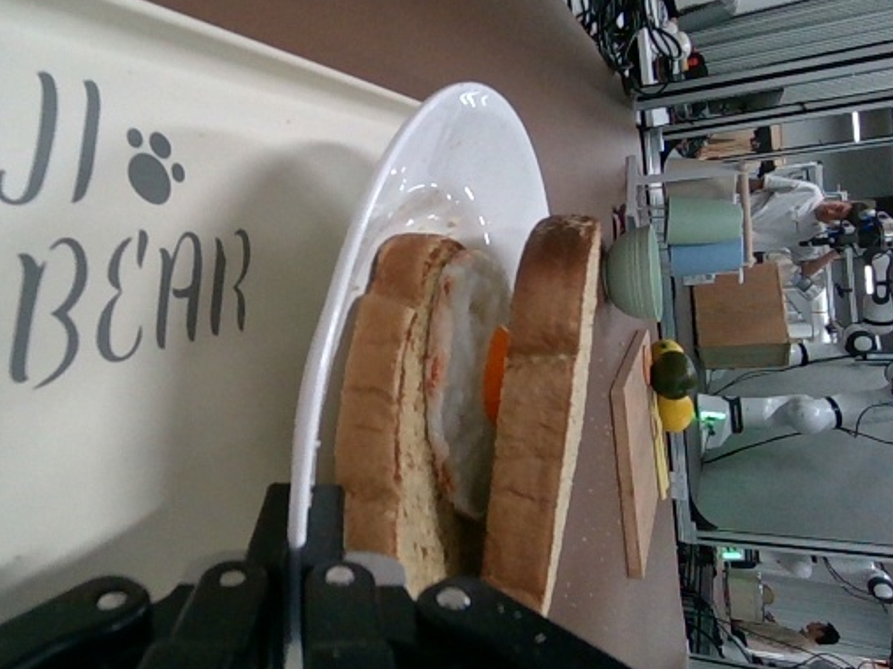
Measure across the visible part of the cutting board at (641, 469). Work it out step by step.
True size ≈ 26.9 cm
Opposite edges: (630, 345), (649, 548)
Apparent size = √((649 − 630)² + (548 − 345)²) = 204 px
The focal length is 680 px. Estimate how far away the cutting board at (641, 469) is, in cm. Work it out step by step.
Distance = focal length × true size / apparent size = 680 × 26.9 / 204 = 89.7 cm
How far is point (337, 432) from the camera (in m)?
0.19
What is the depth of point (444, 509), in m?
0.20
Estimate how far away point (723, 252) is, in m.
1.07
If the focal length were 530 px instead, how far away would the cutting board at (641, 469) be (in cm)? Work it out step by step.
Distance = focal length × true size / apparent size = 530 × 26.9 / 204 = 69.9 cm
